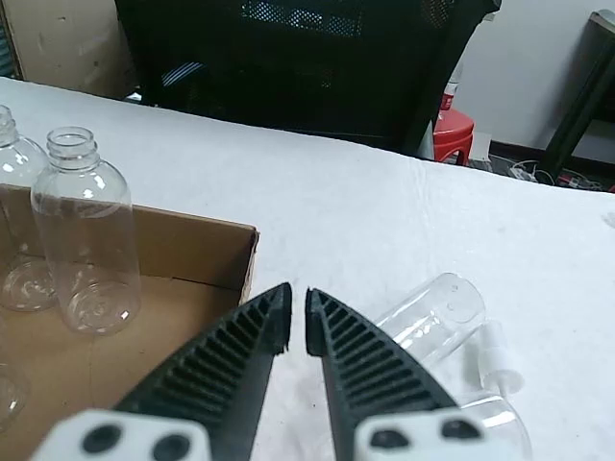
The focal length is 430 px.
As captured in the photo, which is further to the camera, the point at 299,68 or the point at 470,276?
the point at 299,68

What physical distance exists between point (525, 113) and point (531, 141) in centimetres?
13.0

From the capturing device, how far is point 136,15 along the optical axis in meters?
0.528

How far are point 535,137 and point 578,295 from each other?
165.1cm

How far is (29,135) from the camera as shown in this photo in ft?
1.272

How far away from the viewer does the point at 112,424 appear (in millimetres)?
73

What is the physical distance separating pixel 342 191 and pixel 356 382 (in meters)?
0.308

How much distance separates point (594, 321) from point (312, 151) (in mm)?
283

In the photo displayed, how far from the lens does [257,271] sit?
300mm

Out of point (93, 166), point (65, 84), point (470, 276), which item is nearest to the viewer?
point (93, 166)

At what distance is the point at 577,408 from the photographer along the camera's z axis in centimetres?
25.1

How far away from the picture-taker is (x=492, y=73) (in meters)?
1.639

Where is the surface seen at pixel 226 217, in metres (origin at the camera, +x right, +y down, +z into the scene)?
(-0.072, -0.011, 0.339)

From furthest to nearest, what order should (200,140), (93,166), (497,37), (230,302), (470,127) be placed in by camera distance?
(497,37), (470,127), (200,140), (230,302), (93,166)

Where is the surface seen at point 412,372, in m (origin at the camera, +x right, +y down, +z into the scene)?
(0.021, 0.031, 0.094)

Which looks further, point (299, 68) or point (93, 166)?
point (299, 68)

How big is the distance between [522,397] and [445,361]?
0.046 m

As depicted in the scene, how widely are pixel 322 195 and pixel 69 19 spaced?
0.967 m

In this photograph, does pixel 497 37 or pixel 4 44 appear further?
pixel 497 37

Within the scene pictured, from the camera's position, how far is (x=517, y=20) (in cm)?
152.3

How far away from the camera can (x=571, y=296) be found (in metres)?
0.327

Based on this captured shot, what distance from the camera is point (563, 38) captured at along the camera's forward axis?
60.53 inches

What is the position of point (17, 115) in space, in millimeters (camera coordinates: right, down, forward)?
(-285, -109, 411)
